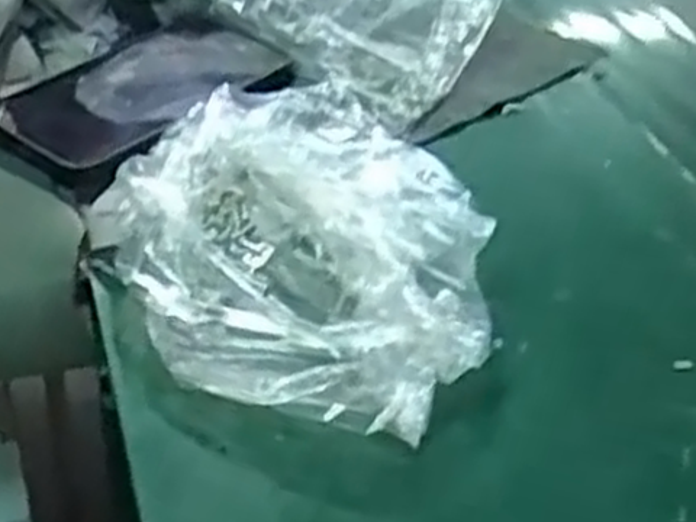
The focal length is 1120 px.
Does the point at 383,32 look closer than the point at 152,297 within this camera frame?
No

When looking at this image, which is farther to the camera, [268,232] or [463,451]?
[268,232]

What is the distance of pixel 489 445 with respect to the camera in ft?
1.323

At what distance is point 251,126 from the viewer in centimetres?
50.6

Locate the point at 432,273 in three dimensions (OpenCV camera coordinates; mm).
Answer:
(33, 5, 439)

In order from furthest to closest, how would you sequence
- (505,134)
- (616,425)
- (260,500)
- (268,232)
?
(505,134) → (268,232) → (616,425) → (260,500)

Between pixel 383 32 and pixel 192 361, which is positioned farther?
pixel 383 32

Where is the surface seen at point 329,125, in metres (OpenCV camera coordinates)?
(-0.008, -0.062, 0.509)

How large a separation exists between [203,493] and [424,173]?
0.517 ft

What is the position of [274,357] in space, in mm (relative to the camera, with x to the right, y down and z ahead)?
(-26, 35, 404)

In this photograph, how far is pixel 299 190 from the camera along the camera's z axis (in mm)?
470

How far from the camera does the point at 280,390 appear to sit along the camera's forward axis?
1.313ft

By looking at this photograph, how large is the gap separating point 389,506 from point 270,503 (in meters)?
0.039

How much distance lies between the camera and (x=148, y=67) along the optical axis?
66.8cm

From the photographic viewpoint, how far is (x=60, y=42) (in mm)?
618

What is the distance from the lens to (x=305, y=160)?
1.573 feet

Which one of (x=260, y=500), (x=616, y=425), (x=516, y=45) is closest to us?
(x=260, y=500)

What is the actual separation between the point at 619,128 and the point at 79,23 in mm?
307

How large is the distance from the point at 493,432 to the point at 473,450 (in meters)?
0.013

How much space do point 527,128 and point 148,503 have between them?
310 millimetres

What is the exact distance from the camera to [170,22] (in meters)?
0.607

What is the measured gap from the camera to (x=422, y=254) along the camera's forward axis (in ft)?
1.438

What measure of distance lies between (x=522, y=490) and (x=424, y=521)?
0.038m
